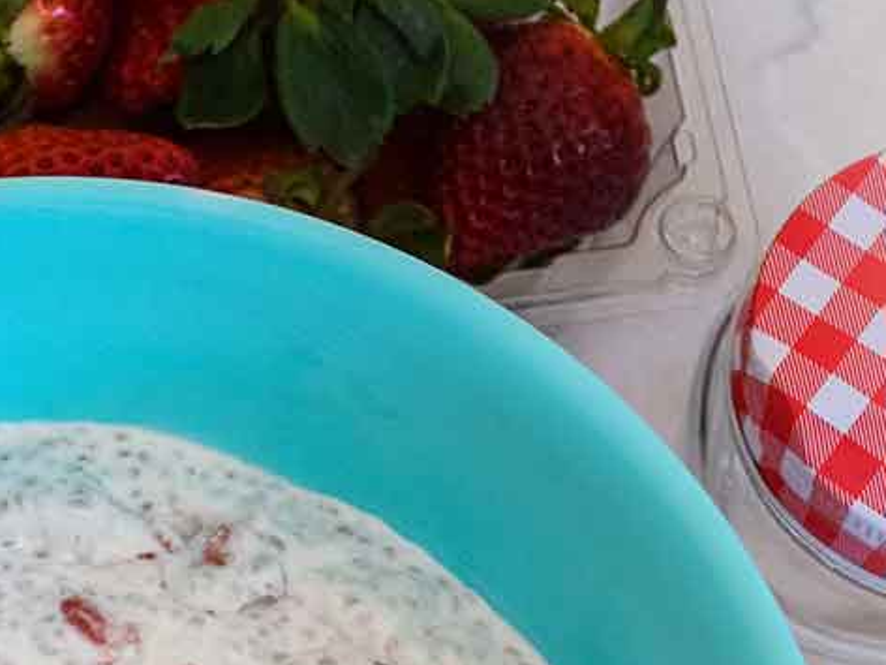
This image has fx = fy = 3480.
[request] What's the physical length of the strawberry green leaf located at column 331, row 83? A rough figure will do.
[reply] 3 centimeters.
[request] Give the depth of the strawberry green leaf located at column 331, row 83 relative to the camera. A rough figure will do.
[reply] 53 centimeters.
